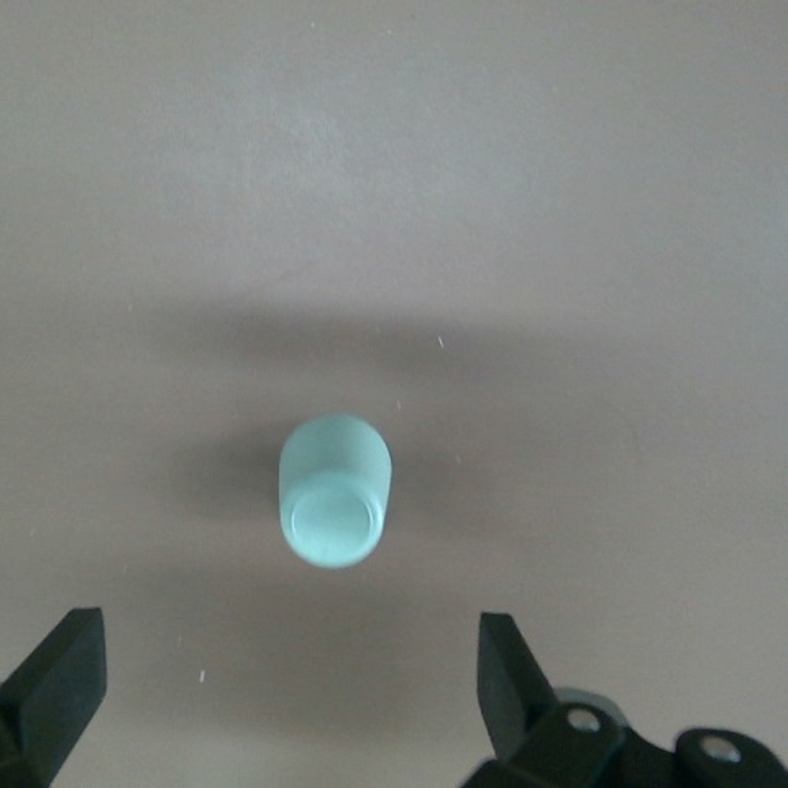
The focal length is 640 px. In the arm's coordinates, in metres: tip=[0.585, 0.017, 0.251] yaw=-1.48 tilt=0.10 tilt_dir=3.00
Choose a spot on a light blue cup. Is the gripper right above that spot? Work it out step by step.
Light blue cup: at (334, 467)
Going straight down, the gripper lands at: (328, 405)
Gap right in the image ≈ 0.006 m
Gap up in the image ≈ -0.017 m
Image right, in the arm's axes = (cos(yaw), sin(yaw)) = (cos(-1.48), sin(-1.48)) = (0.091, -0.996)
Image up, in the arm's axes = (-sin(yaw), cos(yaw)) = (0.996, 0.091)
Move = gap right * image right + gap up * image up = 0.006 * (0.091, -0.996) + (-0.017) * (0.996, 0.091) = (-0.016, -0.008) m
New position = tip + move = (0.585, 0.017) + (-0.016, -0.008) = (0.569, 0.009) m
Distance to move = sqrt((-0.016)^2 + (-0.008)^2) = 0.018 m
Lined up (within 0.02 m)? 0.018 < 0.02, so yes
